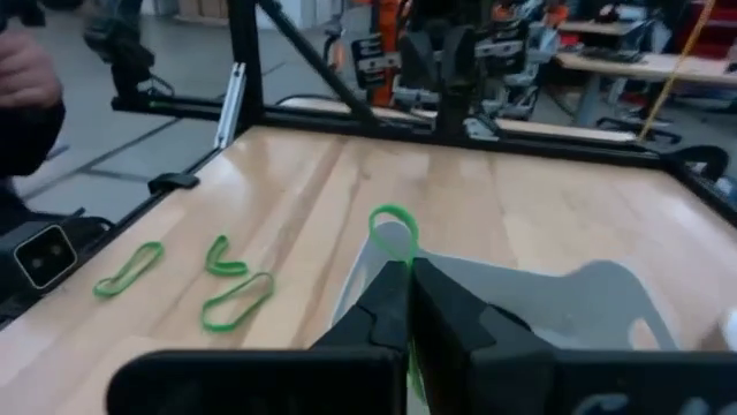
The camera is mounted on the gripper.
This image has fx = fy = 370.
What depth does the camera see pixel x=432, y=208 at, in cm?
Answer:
about 46.6 cm
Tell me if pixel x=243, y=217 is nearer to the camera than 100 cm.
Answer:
yes
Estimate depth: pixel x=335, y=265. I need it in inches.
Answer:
about 14.5 in
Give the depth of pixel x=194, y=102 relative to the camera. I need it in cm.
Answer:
about 69.6 cm
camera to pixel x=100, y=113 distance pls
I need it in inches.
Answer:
about 115.9 in
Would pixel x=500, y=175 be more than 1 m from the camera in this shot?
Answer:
no
